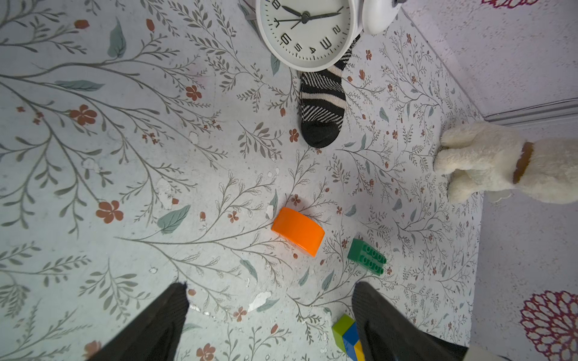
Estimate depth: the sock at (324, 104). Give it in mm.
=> Estimated at 268 millimeters.
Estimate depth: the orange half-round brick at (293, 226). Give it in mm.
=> Estimated at 231 millimeters.
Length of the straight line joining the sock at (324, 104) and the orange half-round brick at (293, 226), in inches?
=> 6 inches
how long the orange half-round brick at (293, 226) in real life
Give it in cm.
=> Probably 6 centimeters.
